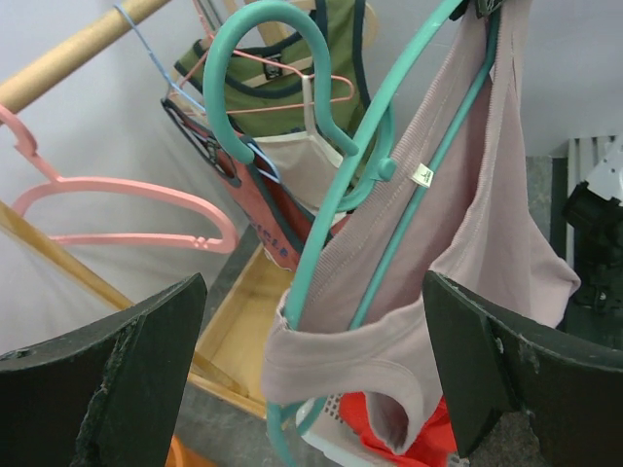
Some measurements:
Input: Determine whether point 388,160 or point 490,413 is closer to the camera.
Output: Point 490,413
Input: I'm trying to tell which is farther from the camera, point 516,408 or point 60,262.
Output: Point 60,262
Input: What's the additional depth of point 166,329 compared with point 494,390?
Output: 23 millimeters
Input: Estimate depth: point 443,414.
Output: 483 millimeters
